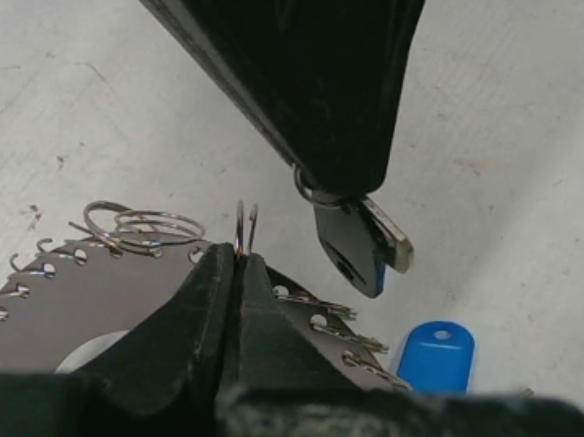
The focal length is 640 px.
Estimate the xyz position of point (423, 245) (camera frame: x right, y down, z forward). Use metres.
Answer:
(0.048, 0.010, 0.238)

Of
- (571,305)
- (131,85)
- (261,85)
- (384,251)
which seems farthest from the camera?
(131,85)

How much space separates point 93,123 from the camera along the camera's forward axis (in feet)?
0.90

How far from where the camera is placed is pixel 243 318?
100 millimetres

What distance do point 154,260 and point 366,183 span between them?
0.241 ft

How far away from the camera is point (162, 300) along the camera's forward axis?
0.17 meters

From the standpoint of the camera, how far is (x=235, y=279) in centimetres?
12.3

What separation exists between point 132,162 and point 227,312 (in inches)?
6.87

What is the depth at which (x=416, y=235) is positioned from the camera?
0.24m

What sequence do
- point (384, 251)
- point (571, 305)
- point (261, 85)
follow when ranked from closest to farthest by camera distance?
point (261, 85)
point (384, 251)
point (571, 305)

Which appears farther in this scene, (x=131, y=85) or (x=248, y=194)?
(x=131, y=85)

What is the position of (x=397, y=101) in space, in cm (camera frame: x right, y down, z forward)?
(1.9, -2.1, 11.5)

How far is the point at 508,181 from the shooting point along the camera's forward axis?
243 mm

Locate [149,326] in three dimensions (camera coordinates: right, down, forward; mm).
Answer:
(-21, 16, 96)

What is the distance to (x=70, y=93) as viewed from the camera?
0.927 feet

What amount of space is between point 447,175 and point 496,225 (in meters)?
0.03

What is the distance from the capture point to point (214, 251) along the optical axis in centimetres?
14.1

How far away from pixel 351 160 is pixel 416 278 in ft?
0.42

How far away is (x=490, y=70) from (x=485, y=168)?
4.4cm

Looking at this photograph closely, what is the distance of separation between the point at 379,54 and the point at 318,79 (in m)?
0.01

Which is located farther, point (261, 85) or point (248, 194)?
point (248, 194)

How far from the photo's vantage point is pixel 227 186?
0.26m

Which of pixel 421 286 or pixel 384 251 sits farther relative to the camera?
pixel 421 286
